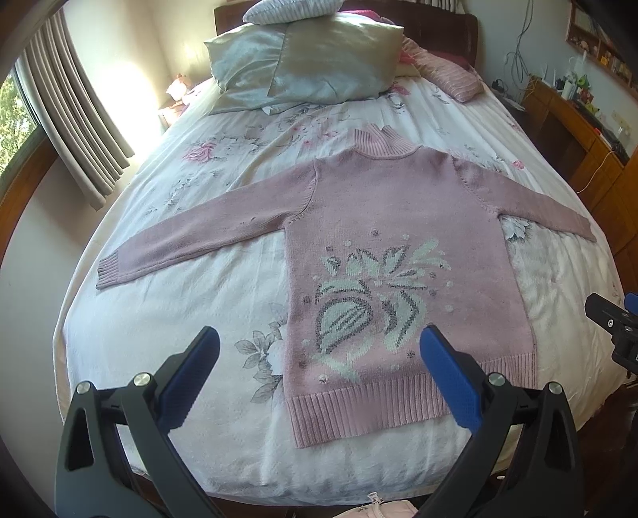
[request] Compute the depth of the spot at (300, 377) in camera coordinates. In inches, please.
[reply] Its depth is about 12.6in.
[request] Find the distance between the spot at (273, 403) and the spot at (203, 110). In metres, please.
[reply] 0.998m or so.
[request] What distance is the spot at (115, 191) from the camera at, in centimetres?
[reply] Looks like 87.0cm.
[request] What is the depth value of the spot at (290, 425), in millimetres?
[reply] Close to 292mm.
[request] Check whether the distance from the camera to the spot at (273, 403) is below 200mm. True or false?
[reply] False
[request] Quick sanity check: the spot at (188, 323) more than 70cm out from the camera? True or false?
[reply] False
